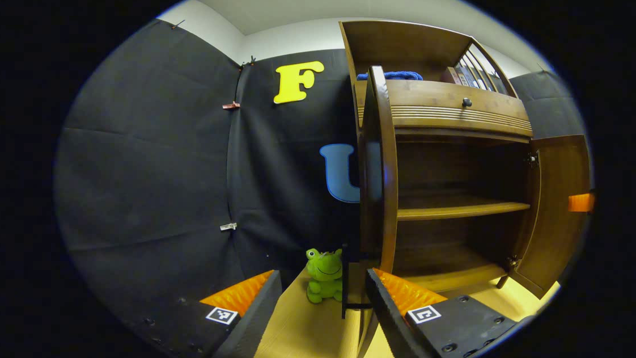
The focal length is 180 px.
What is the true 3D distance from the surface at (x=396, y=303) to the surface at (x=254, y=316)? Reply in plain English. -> Somewhere around 0.08 metres.
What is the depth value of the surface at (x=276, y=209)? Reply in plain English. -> It's roughly 0.93 metres from the lens.
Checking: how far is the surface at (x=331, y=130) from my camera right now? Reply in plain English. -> About 0.85 metres from the camera.
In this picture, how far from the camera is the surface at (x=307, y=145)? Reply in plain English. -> It's 0.88 metres away.
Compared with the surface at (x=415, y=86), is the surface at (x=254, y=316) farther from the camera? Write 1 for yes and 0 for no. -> 0
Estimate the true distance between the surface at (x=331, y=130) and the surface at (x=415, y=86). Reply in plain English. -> Roughly 0.53 metres in a straight line.
